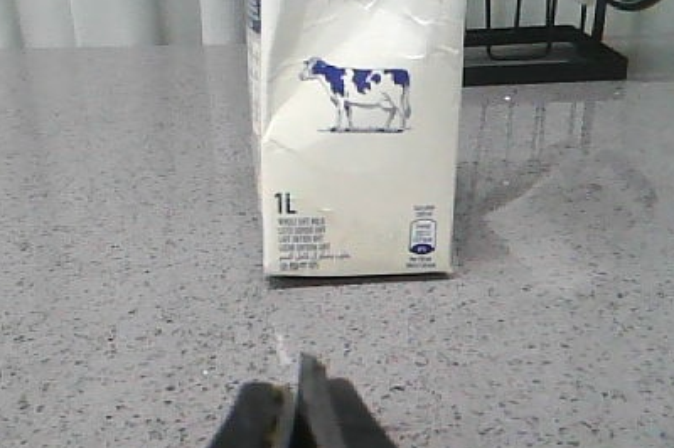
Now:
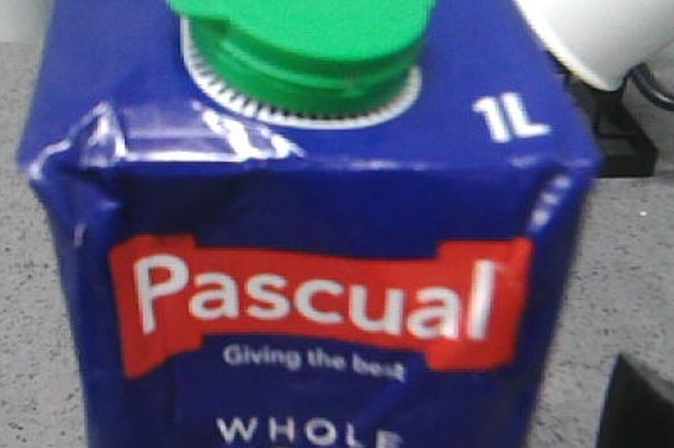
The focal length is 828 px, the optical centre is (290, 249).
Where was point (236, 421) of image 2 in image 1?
out of view
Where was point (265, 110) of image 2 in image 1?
out of view
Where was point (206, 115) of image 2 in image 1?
out of view
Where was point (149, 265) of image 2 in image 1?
out of view
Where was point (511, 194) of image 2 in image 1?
out of view
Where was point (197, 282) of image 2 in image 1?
out of view
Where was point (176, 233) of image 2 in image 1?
out of view
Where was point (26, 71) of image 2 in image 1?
[142, 55]
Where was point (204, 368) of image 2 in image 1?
out of view
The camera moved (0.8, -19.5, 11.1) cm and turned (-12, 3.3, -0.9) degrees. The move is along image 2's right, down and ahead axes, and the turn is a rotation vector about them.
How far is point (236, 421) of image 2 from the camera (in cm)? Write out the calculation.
In image 1: out of view, so can't triangulate
Depth ~ 12.3 cm
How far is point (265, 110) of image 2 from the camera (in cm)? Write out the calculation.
In image 1: out of view, so can't triangulate
Depth ~ 10.2 cm
